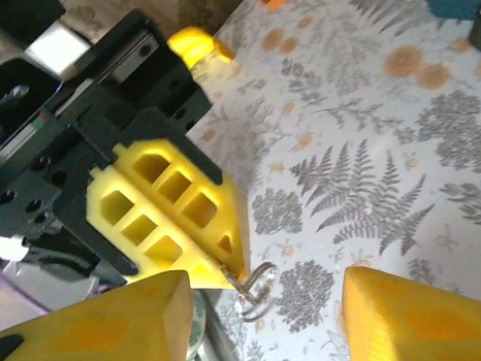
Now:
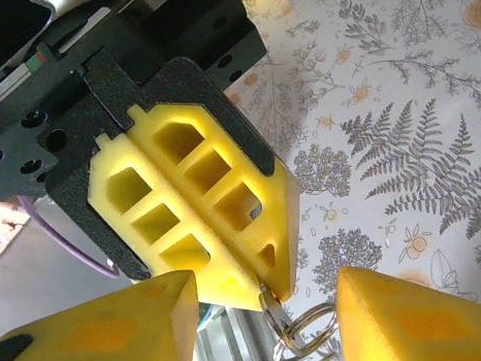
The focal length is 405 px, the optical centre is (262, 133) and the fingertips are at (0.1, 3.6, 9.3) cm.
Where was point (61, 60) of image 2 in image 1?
[59, 119]
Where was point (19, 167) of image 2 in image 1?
[24, 207]
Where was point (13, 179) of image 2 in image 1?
[19, 219]
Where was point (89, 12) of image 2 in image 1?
[76, 84]
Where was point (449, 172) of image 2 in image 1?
[382, 201]
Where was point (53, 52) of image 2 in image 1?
[52, 114]
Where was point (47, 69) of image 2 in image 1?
[49, 126]
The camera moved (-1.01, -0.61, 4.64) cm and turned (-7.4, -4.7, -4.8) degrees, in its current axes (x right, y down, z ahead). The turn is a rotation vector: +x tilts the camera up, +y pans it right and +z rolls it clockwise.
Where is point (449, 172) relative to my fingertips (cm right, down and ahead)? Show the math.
Same point in image 1: (382, 201)
Lens distortion: small
With the camera's turn undone = (382, 201) rotated by (7.4, 4.7, 4.8) degrees = (413, 161)
Shift in x = 413 - 449 = -36 px
Pixels from centre = 413 - 262 = 151 px
Depth = (focal length · move right - pixels from centre · move ahead) / shift = (405 · (-1.01) - 151 · 4.64) / (-36) = (-409.05 - 700.64) / (-36) = -1109.69 / (-36) = 30.8 cm
Right of the camera ≈ 14.4 cm
Down from the camera ≈ 3.0 cm
From the fingertips = (right, down, depth) - fingertips = (14.4, 3.0, 30.8) - (0.1, 3.6, 9.3) = (14.3, -0.6, 21.5) cm
Is that point where the fingertips would close? no
